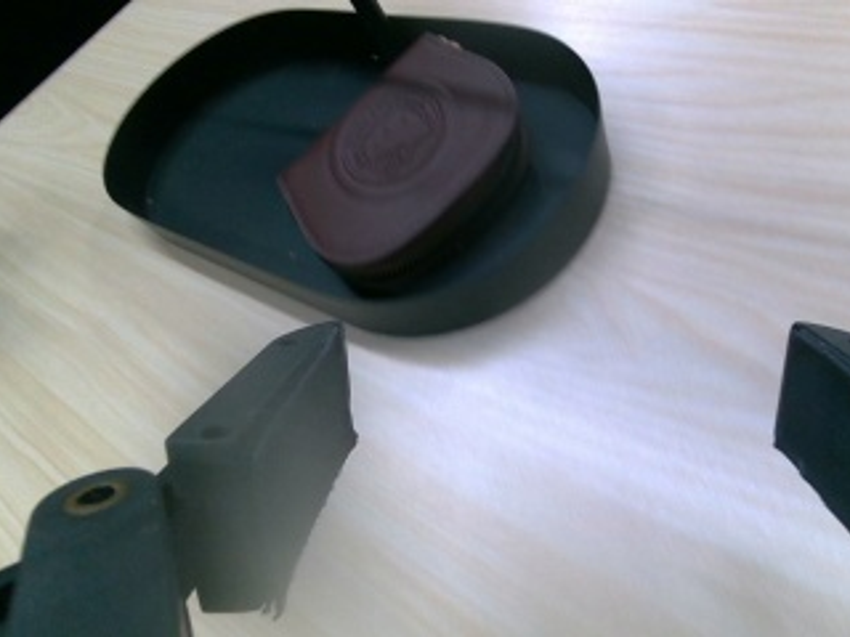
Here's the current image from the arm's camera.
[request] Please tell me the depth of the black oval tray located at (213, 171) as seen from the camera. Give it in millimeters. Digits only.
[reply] 332
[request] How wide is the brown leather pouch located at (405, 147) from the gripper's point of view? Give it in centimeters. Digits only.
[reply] 10.7
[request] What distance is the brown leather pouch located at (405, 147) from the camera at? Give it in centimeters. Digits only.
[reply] 23.9
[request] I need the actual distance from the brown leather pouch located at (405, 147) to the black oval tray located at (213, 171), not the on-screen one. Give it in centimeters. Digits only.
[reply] 15.9
